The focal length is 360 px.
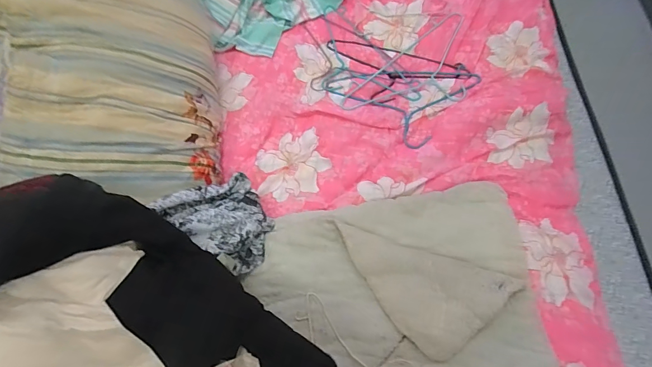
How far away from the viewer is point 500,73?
0.99 meters

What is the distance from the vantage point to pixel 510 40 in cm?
103.8

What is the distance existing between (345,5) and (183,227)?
79.7 centimetres

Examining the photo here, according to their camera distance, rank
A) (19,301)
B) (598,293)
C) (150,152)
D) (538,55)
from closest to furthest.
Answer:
1. (19,301)
2. (150,152)
3. (598,293)
4. (538,55)

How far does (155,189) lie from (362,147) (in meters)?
0.49

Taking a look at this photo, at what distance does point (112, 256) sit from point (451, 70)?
923mm

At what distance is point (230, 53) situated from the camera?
1.03 meters

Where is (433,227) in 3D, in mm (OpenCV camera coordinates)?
(245, 101, 822)

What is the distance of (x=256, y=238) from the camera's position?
83.0 centimetres

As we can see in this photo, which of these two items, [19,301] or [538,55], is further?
[538,55]

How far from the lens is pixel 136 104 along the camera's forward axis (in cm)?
74.1

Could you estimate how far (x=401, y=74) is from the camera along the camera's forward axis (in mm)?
1007

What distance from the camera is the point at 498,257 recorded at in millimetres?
803

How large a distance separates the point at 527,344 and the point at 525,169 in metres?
0.41

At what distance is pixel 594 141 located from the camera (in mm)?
1018

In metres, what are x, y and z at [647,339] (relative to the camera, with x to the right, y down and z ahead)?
(0.737, 0.358, 0.827)

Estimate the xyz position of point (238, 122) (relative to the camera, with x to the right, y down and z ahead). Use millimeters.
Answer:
(-234, -164, 967)

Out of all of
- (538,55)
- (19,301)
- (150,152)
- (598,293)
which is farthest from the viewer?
(538,55)

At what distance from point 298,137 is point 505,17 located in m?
0.71

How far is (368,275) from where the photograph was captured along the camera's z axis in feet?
2.58

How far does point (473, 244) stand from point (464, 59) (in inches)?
20.90

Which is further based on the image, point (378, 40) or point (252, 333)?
point (378, 40)

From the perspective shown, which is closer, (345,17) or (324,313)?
(324,313)
